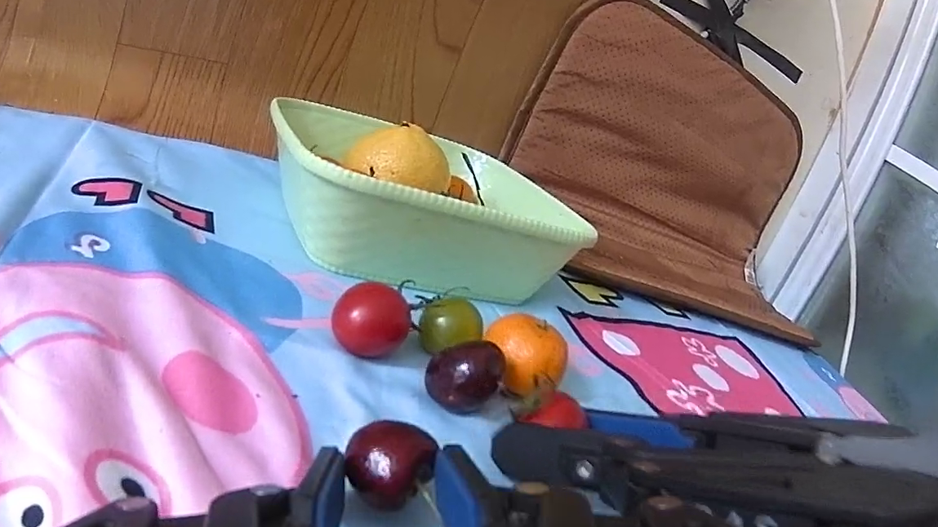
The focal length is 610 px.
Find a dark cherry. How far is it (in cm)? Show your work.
Location: (388, 462)
Edges: (358, 491), (417, 427)
Size in pixels = √((417 - 358)² + (491 - 427)²) = 87 px
True size ≈ 2.3 cm
Distance from the camera = focal length · true size / size in pixels = 610 · 2.3 / 87 = 16.1 cm
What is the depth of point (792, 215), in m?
0.649
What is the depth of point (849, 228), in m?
0.455
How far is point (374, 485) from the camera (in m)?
0.149
